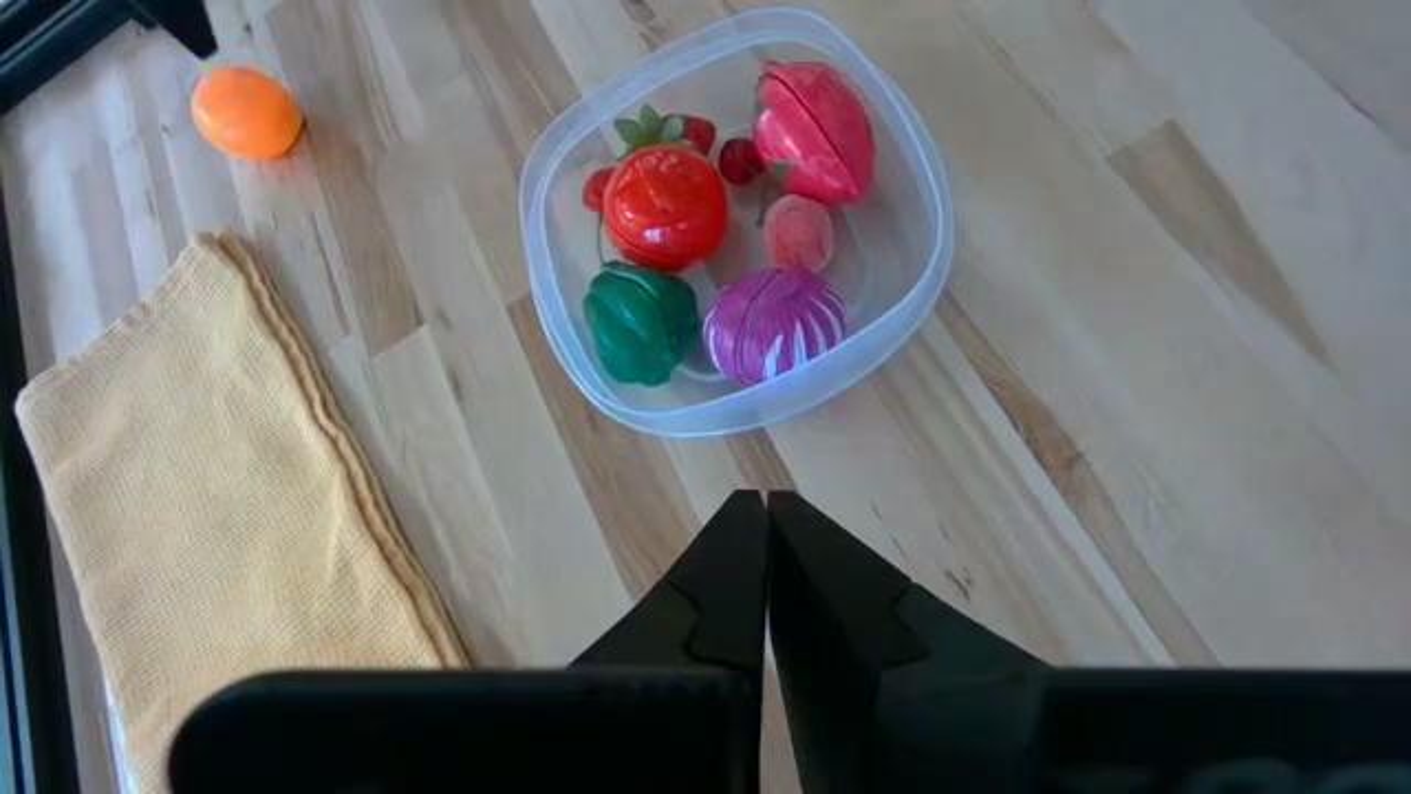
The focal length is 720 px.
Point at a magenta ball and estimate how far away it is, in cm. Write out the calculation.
Position in the image: (777, 327)
Endpoints: (708, 350), (834, 292)
Apparent size = √((834 - 708)² + (350 - 292)²) = 139 px
True size ≈ 5.3 cm
Distance = focal length · true size / apparent size = 720 · 5.3 / 139 = 27.5 cm
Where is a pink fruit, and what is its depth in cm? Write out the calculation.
Position in the image: (796, 219)
Endpoints: (763, 227), (831, 236)
Apparent size = √((831 - 763)² + (236 - 227)²) = 69 px
True size ≈ 2.8 cm
Distance = focal length · true size / apparent size = 720 · 2.8 / 69 = 29.2 cm
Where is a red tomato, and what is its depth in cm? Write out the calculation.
Position in the image: (664, 199)
Endpoints: (665, 144), (665, 270)
Apparent size = 270 - 144 = 126 px
True size ≈ 5.1 cm
Distance = focal length · true size / apparent size = 720 · 5.1 / 126 = 29.1 cm
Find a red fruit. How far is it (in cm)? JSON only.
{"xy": [741, 166], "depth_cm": 31.2}
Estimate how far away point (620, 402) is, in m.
0.30
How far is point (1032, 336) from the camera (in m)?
0.27
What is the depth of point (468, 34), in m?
0.37
